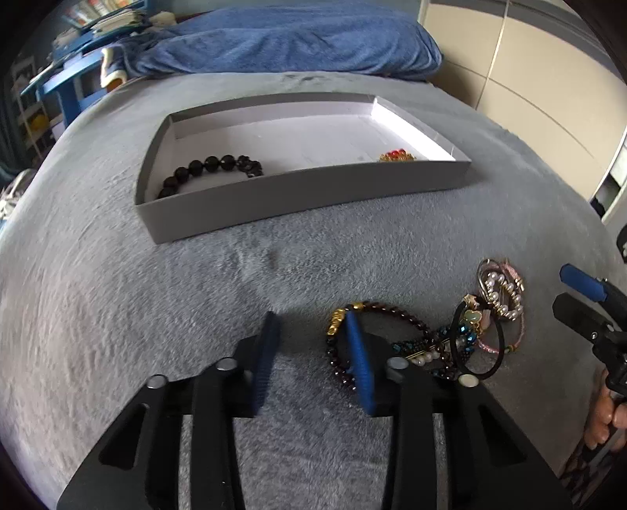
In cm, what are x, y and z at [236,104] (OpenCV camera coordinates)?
(-9.5, -19.0, 24.1)

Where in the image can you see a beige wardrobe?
(529, 79)

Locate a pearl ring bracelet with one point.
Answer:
(506, 298)

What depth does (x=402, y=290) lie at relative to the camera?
0.453 ft

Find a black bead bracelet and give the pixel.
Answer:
(208,169)

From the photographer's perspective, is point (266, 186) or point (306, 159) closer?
point (266, 186)

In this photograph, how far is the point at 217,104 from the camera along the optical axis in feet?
0.759

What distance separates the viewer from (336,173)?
5.97 inches

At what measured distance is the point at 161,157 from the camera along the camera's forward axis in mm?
179

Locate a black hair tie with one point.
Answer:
(501,354)

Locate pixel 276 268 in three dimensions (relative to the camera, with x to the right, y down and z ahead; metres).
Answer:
(-0.022, 0.005, 0.140)

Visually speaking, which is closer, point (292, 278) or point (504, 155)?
point (292, 278)

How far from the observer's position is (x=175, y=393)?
0.063 metres

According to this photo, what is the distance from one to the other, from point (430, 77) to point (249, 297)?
1166 millimetres

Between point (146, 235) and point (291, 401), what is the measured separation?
14.7 cm

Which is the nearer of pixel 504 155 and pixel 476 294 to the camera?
pixel 476 294

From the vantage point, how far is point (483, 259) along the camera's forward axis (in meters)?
0.163

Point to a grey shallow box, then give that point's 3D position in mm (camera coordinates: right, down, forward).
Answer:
(298, 196), at (-10, -41, 156)

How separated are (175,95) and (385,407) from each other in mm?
634

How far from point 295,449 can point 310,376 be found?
3.7 centimetres

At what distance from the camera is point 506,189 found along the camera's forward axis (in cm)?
25.4

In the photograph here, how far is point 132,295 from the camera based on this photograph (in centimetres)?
11.7
